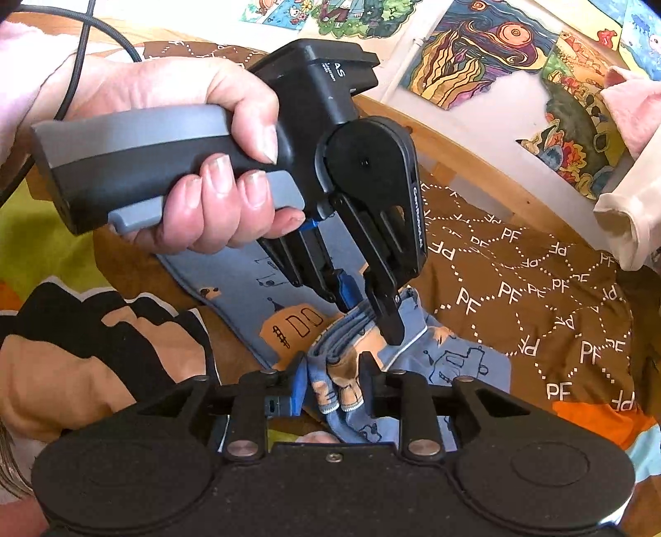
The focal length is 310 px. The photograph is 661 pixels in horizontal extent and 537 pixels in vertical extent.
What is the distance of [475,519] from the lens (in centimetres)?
3.6

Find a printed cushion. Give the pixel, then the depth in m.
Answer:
(83, 351), 0.106 m

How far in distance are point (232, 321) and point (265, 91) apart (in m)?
0.140

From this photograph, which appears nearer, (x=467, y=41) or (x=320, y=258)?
(x=320, y=258)

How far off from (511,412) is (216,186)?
0.127 meters

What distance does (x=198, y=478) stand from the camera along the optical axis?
44 mm

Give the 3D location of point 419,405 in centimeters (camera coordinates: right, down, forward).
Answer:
(2.2, 3.1, 7.4)

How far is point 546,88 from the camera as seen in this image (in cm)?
46.3

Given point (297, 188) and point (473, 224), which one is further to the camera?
point (473, 224)

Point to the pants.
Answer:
(347,343)

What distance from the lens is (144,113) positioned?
0.088m

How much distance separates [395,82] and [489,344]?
60.7 centimetres

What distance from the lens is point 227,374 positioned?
163 mm

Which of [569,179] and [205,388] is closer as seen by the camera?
[205,388]

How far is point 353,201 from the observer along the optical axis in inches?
6.45

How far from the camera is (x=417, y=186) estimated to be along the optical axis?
0.481 feet

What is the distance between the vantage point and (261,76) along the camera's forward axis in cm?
12.8

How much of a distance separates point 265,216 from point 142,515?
4.77 inches

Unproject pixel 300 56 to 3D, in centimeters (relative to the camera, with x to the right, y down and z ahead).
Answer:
(-1.6, -10.8, 11.7)
